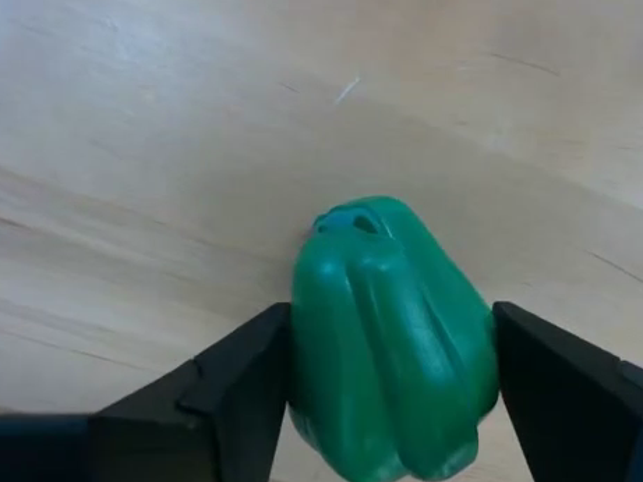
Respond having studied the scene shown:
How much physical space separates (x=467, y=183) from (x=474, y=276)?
2.4cm

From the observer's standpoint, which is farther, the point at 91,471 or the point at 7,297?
the point at 7,297

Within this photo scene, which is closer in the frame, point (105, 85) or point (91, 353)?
point (105, 85)

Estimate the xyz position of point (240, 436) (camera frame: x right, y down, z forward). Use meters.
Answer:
(-0.012, 0.030, 0.070)

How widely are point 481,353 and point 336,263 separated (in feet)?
0.106

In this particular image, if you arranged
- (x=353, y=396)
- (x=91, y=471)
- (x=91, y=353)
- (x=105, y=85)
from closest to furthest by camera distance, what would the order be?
(x=91, y=471)
(x=353, y=396)
(x=105, y=85)
(x=91, y=353)

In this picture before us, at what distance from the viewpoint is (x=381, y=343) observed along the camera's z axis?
8.0cm

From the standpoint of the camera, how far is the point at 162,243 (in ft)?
0.369

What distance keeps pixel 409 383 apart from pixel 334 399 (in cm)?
1.4

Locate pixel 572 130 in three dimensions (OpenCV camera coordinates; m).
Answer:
(0.057, -0.025, 0.097)

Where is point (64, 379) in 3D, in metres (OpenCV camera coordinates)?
(-0.070, 0.038, 0.128)

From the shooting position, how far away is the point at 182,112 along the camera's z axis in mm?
102

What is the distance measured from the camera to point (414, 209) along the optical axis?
10.6cm

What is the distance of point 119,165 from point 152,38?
0.029 m

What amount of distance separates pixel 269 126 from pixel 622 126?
0.079m

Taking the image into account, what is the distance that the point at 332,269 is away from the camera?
83 millimetres

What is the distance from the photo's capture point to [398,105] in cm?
9.8

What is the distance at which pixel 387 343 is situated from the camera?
0.079m

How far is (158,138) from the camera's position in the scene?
0.341ft

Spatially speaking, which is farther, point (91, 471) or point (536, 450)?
point (536, 450)

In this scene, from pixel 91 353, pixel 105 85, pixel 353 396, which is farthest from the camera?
pixel 91 353

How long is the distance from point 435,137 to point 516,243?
0.109 ft

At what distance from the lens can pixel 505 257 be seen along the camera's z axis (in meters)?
0.108
